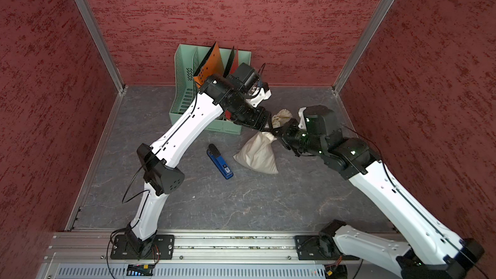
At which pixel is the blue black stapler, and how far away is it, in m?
(220, 162), 0.913 m
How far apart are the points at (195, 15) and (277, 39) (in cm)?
38.3
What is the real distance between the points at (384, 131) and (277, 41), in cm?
58.6
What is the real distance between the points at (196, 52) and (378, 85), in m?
0.80
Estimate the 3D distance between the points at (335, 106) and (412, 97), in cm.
38.6
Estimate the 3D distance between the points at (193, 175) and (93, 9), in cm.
79.8
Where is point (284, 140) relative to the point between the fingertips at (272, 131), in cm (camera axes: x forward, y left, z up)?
-10.1, -0.8, -1.4
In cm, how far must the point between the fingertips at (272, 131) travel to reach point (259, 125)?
10.3
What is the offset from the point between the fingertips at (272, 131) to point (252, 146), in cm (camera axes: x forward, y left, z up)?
7.1, 5.3, -6.1
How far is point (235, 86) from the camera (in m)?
0.53
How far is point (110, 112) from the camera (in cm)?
117.7
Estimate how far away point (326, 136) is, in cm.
51.1
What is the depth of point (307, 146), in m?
0.58
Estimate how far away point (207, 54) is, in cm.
92.0
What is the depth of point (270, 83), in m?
1.25
